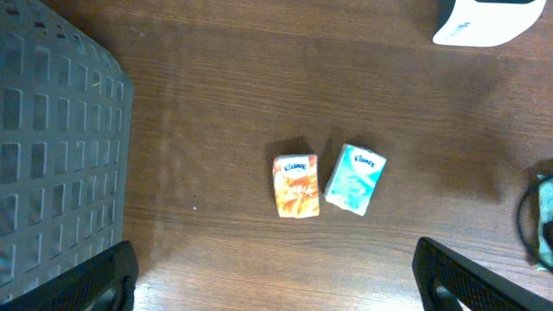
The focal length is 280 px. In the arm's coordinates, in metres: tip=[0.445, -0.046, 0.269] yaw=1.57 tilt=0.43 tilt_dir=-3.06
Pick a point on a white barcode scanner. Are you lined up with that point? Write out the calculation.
White barcode scanner: pixel (479, 22)
Spot straight below the gripper: (284, 178)
Gap right in the picture ≈ 0.212 m
Gap up in the picture ≈ 0.177 m
Picture right, in the arm's axes = (cos(yaw), sin(yaw)) = (cos(1.57), sin(1.57)) = (0.001, 1.000)
Picture up, in the arm's axes = (-sin(yaw), cos(yaw)) = (-1.000, 0.001)
Move = gap right × picture right + gap up × picture up = 0.212 × (0.001, 1.000) + 0.177 × (-1.000, 0.001) = (-0.177, 0.212) m
Goal = tip + move = (0.445, -0.046) + (-0.177, 0.212) = (0.268, 0.166) m
Length of the move = √((-0.177)² + 0.212²) = 0.276 m
Lined up (within 0.02 m)? 0.276 ≥ 0.02, so no
